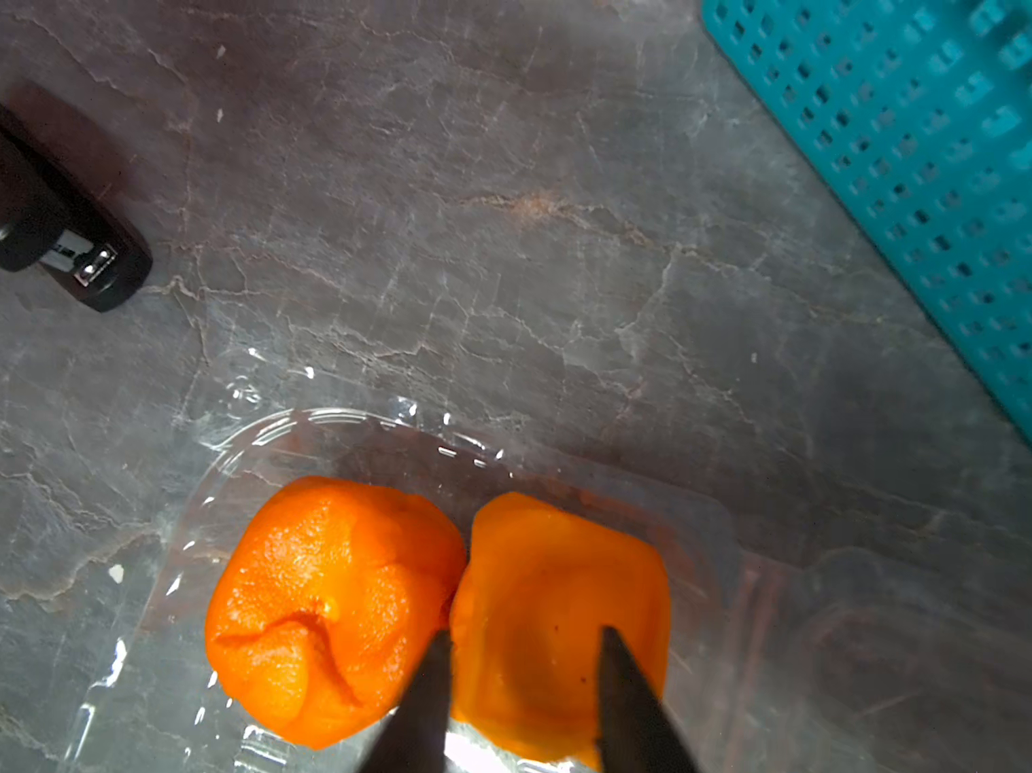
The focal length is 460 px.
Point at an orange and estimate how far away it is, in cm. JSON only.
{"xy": [559, 579], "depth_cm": 11.8}
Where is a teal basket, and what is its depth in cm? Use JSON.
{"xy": [1009, 140], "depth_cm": 11.9}
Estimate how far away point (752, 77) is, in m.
0.191
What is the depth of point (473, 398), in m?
0.185
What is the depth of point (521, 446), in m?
0.182
